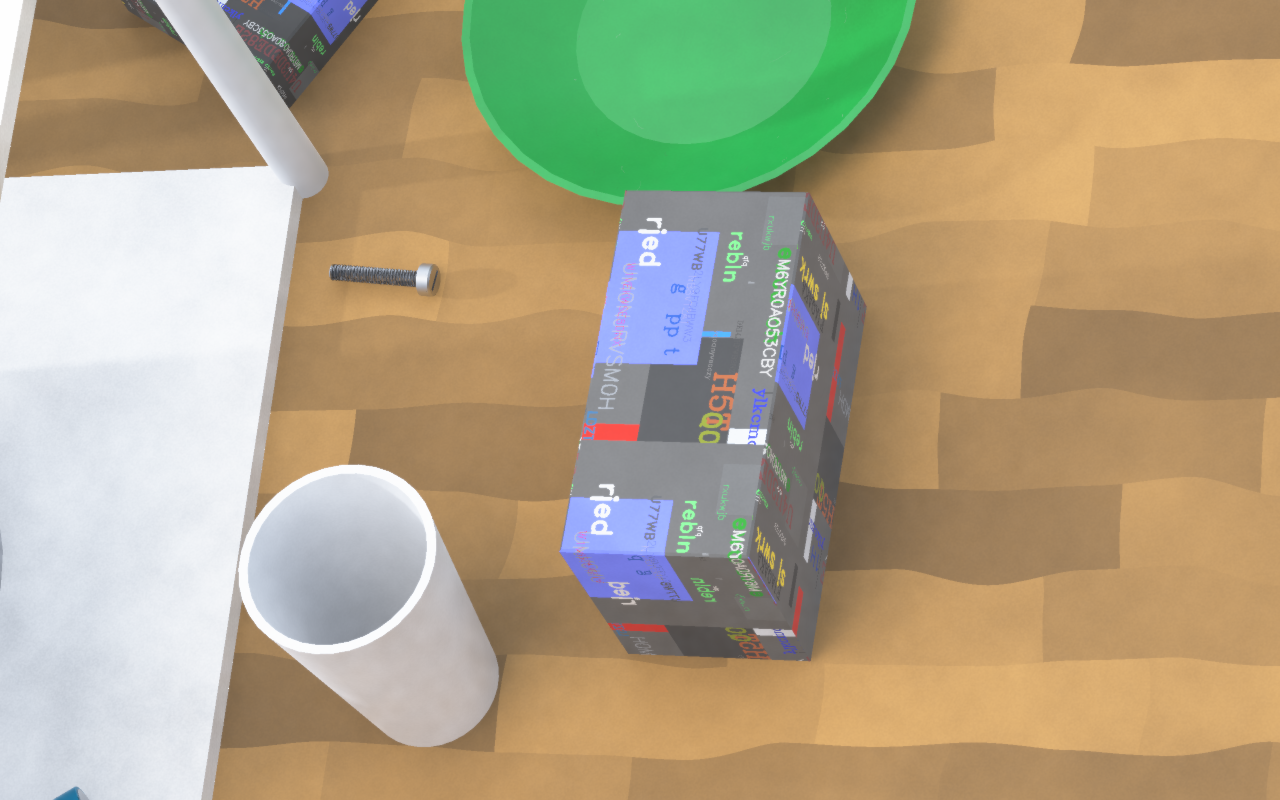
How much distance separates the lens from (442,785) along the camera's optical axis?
167.1 cm

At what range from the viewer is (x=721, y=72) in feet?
5.780

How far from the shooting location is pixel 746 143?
5.714ft

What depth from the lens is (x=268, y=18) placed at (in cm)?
179.5

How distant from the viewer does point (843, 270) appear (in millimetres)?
1679

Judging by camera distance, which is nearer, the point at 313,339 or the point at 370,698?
the point at 370,698

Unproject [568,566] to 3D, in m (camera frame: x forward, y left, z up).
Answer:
(1.695, 0.024, -0.056)

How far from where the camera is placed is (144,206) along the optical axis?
5.895 ft

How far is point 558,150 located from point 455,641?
205 millimetres

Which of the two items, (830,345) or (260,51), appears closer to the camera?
(830,345)

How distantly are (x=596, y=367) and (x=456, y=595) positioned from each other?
0.282 ft

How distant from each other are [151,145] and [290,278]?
83mm

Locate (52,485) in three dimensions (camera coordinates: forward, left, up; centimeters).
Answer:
(175.4, 20.3, -3.0)

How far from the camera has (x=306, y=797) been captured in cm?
168.3

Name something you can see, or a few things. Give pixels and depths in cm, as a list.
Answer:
- box (715, 425): 160.9 cm
- cup (355, 582): 166.6 cm

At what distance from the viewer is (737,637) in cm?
164.5

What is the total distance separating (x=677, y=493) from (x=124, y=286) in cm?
27.5
